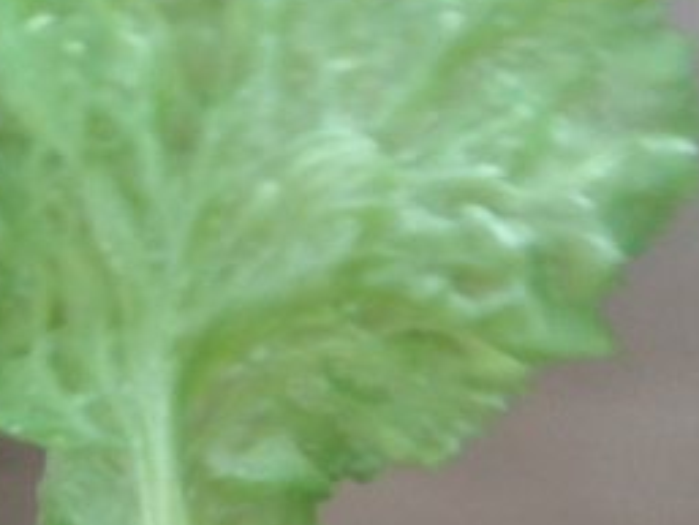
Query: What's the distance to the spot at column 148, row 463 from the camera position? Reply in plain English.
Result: From the viewpoint of this photo, the spot at column 148, row 463 is 0.148 metres away.
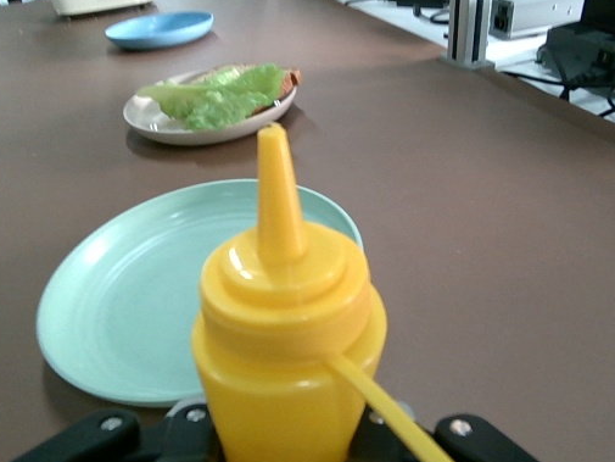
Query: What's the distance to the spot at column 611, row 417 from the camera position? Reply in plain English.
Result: From the viewpoint of this photo, the spot at column 611, row 417 is 0.218 metres away.
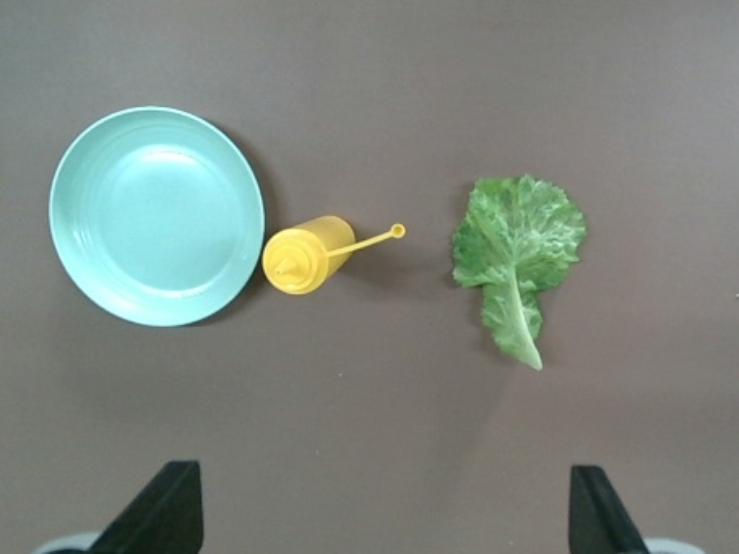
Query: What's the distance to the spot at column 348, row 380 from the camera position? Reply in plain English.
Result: From the viewpoint of this photo, the spot at column 348, row 380 is 0.616 metres away.
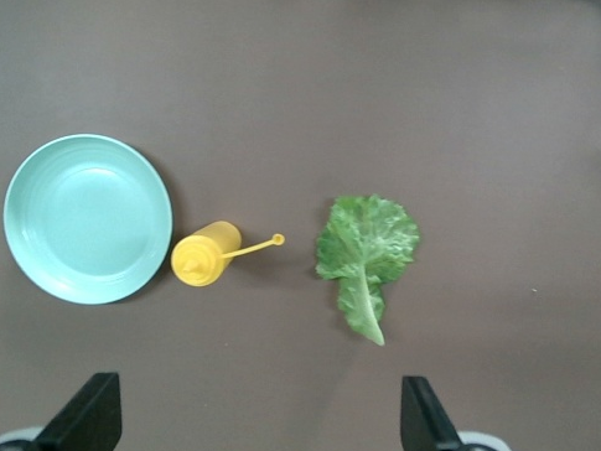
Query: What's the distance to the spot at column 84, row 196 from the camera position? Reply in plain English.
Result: From the viewpoint of this photo, the spot at column 84, row 196 is 0.571 metres away.
